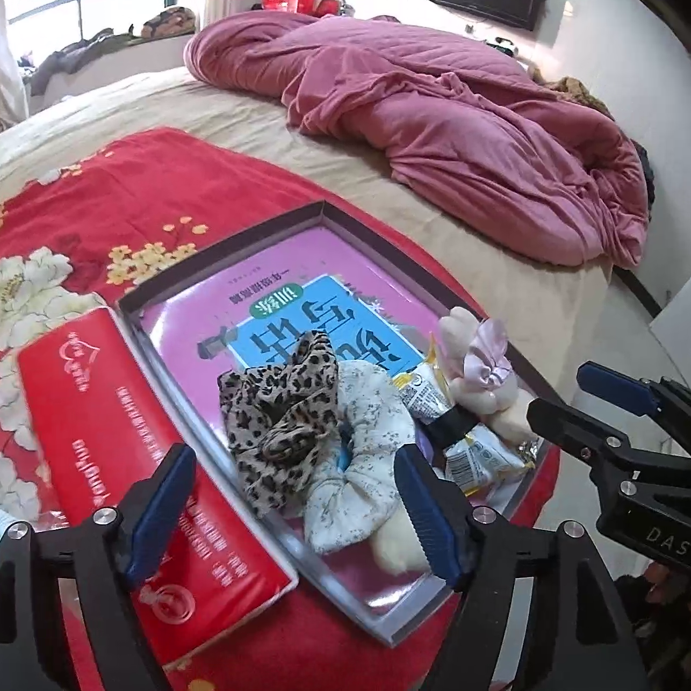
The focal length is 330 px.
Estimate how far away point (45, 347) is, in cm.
14.5
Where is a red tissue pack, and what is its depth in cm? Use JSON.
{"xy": [105, 432], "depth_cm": 12.8}
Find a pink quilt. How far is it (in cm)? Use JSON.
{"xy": [532, 168], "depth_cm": 34.5}
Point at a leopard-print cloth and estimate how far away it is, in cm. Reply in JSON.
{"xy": [278, 410], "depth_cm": 18.0}
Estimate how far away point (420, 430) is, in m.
0.202
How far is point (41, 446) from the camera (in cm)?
11.7
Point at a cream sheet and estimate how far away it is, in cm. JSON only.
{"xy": [547, 306], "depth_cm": 31.9}
